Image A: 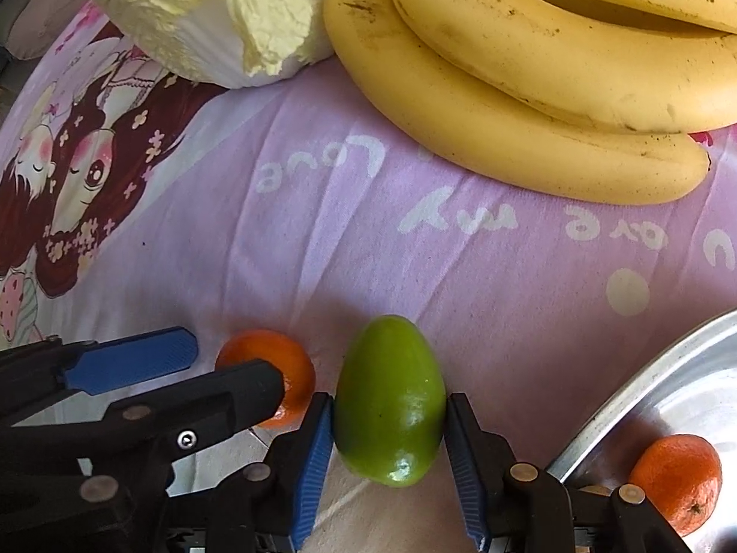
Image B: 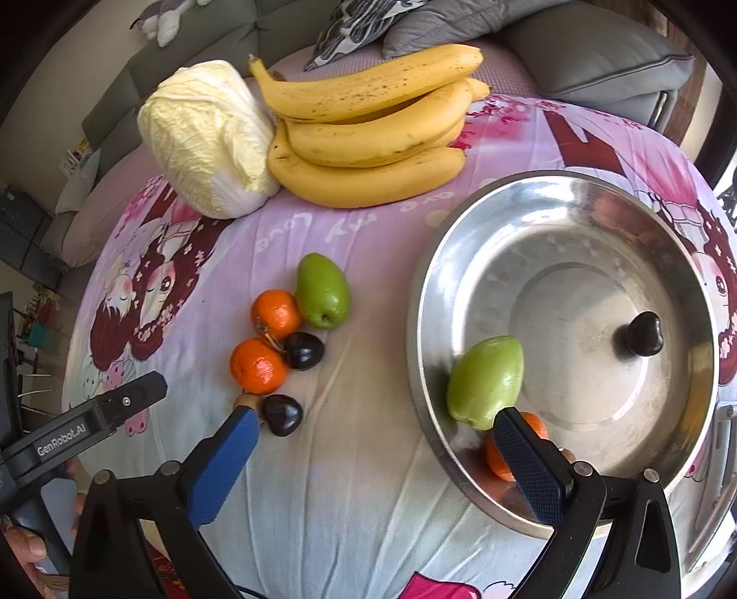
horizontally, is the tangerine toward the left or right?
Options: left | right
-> left
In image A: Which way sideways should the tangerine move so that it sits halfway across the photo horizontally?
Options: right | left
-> left
